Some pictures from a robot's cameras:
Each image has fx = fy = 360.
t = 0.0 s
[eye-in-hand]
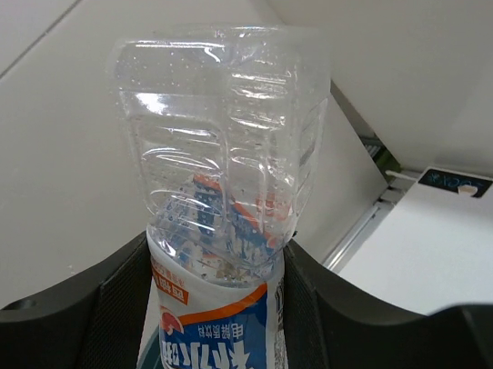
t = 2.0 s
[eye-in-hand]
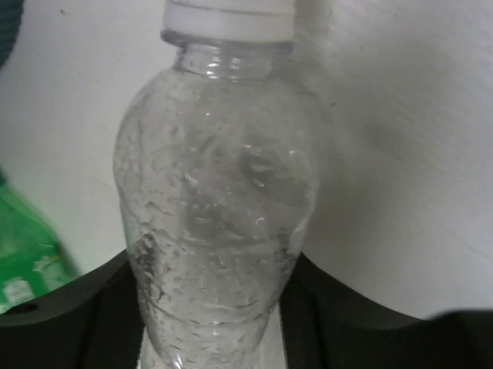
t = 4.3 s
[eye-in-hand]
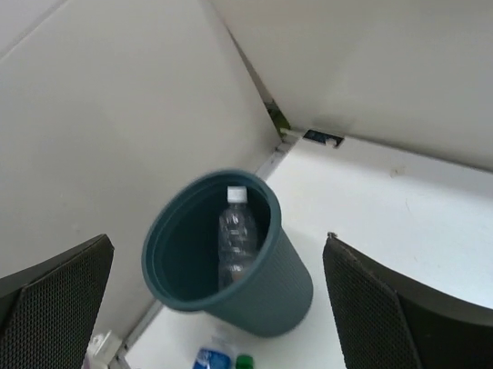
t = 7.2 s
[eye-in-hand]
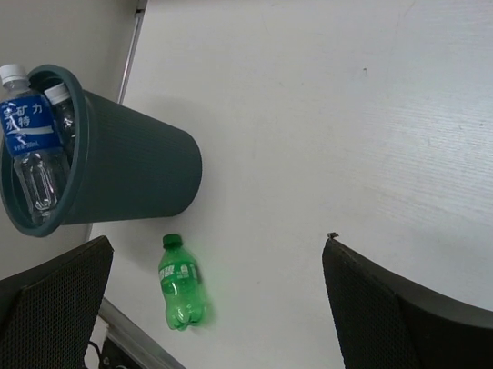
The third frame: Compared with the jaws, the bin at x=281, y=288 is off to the right.
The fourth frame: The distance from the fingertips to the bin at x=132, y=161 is 361 mm.
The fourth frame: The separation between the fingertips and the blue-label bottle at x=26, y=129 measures 424 mm.
